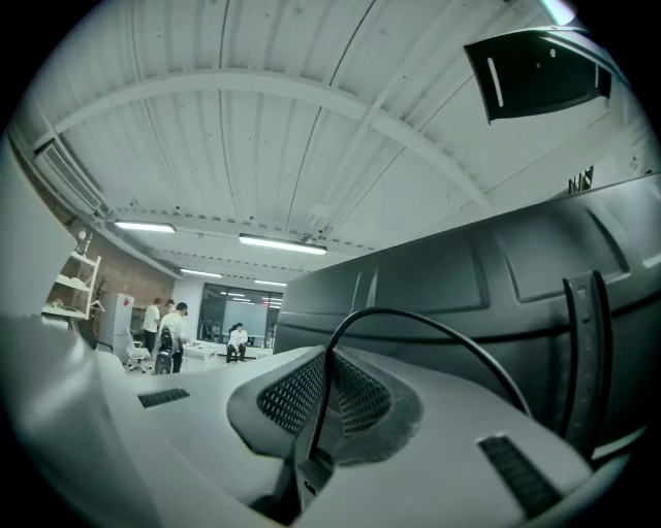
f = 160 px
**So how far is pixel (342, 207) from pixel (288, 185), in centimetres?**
69.2

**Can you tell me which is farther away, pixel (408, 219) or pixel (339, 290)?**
pixel (408, 219)

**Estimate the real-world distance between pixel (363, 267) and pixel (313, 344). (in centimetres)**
15.0

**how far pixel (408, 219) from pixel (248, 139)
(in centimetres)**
203.9

